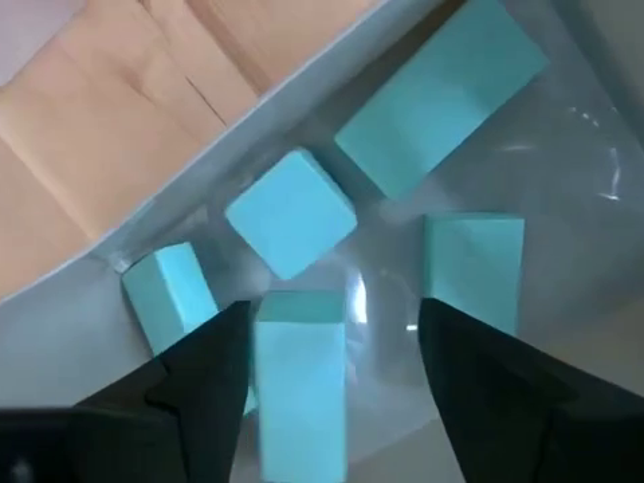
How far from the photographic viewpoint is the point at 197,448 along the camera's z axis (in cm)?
6.7

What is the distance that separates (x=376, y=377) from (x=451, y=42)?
0.405 ft

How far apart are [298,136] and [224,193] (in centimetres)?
3.4

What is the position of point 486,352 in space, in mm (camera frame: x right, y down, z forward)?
(28, 19, 77)

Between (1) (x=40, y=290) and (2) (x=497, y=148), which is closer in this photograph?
(1) (x=40, y=290)

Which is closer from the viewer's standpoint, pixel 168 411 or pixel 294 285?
pixel 168 411

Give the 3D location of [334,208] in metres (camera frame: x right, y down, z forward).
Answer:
(0.004, -0.010, 0.131)

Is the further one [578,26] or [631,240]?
[631,240]

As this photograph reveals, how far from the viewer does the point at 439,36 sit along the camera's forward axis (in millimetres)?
129

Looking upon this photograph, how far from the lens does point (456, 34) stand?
12.8 centimetres

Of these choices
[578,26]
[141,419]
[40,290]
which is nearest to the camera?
[141,419]

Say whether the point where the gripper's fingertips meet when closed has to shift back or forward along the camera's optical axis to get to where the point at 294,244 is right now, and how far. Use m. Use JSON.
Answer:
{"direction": "forward", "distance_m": 0.025}

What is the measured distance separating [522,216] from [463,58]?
60 millimetres

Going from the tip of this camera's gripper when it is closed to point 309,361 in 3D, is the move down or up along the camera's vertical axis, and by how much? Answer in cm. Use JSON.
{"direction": "down", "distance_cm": 2.0}

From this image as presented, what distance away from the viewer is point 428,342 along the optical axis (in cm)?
9.9

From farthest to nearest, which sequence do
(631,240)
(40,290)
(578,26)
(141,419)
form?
(631,240), (578,26), (40,290), (141,419)

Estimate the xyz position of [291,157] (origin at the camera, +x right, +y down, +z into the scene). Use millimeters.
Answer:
(-9, -25, 128)

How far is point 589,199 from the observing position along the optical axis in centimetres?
15.4

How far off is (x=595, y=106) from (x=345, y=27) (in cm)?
8.6

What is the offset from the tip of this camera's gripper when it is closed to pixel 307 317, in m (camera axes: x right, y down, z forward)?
(-0.009, 0.006, 0.033)

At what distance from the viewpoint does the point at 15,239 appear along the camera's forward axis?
171mm

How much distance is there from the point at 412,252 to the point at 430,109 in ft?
0.174

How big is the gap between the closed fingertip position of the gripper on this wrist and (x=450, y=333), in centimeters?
3.0

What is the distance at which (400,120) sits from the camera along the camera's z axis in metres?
0.135

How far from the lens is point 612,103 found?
0.144 m

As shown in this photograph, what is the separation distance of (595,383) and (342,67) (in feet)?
0.334

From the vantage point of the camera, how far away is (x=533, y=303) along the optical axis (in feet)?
0.539
